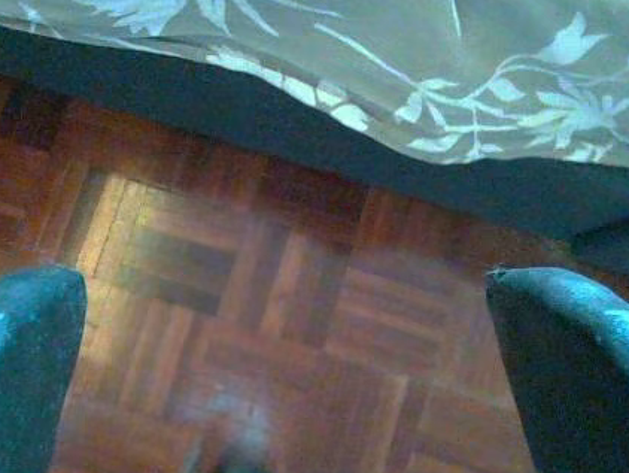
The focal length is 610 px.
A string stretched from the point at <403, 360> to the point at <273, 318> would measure 16 centimeters.
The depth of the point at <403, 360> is 71 centimeters.
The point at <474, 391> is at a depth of 71 centimeters.
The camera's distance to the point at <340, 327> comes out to 71 centimeters.
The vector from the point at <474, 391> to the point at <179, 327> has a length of 35 centimeters.
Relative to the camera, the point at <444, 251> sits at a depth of 73 centimeters.
